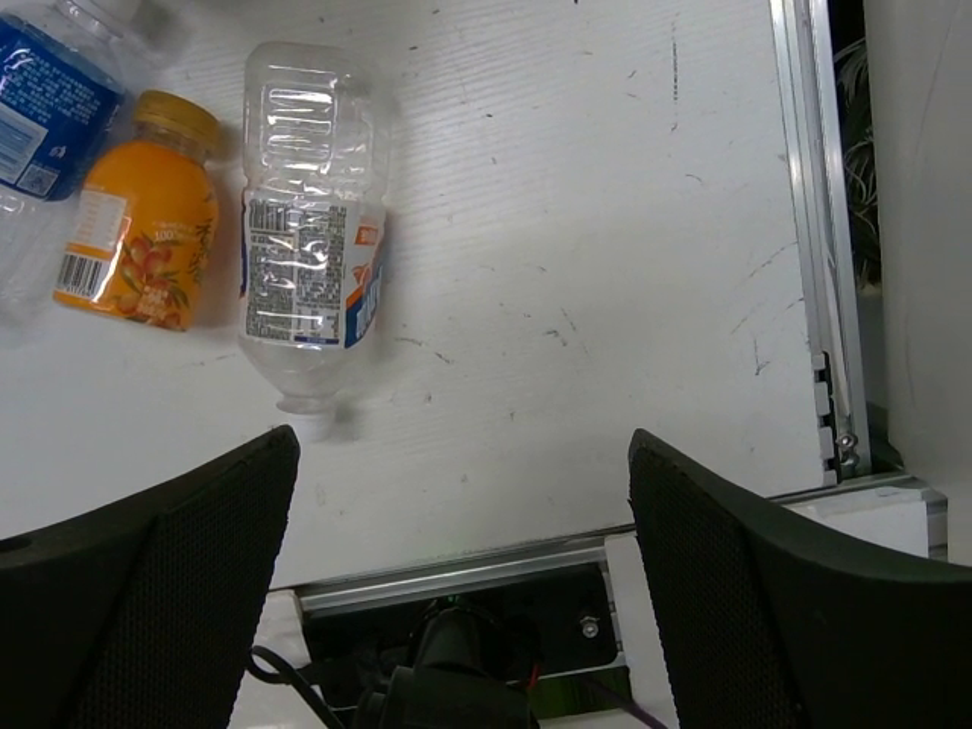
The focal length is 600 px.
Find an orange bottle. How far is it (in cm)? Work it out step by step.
Position in the image: (137, 257)
Edge pixels: (121, 316), (175, 97)
Apparent size = √((175 - 121)² + (316 - 97)²) = 226 px
Real size ≈ 11.6 cm
Distance = focal length · real size / apparent size = 600 · 11.6 / 226 = 30.8 cm
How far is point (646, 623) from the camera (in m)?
0.383
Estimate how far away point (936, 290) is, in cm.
34.1
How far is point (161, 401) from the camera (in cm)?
36.9
